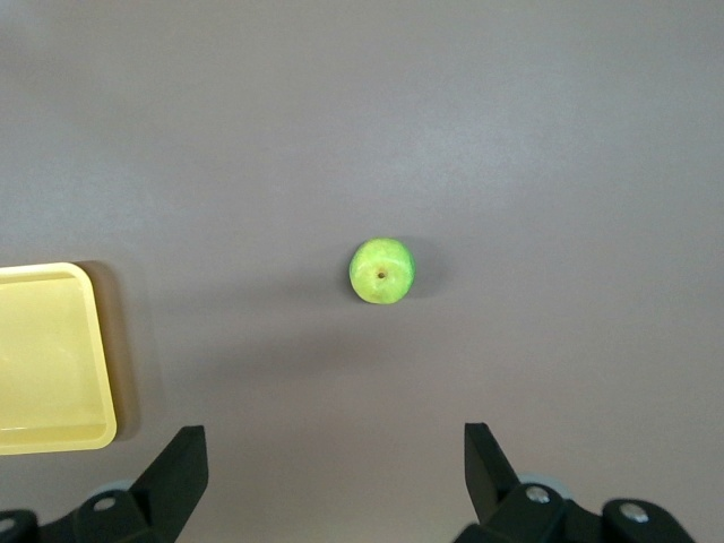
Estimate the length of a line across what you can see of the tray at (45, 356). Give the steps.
Actual size: about 26.9 cm
Opposite edges: (47, 263), (59, 452)
Apparent size = sqrt((59 - 47)^2 + (452 - 263)^2) = 189 px
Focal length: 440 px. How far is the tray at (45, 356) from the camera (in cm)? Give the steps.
Depth = focal length * actual size / apparent size = 440 * 26.9 / 189 = 62.6 cm
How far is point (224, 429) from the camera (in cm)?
62.4
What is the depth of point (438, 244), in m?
0.566
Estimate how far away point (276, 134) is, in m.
0.559
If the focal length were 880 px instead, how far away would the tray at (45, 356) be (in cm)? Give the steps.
Depth = focal length * actual size / apparent size = 880 * 26.9 / 189 = 125.2 cm
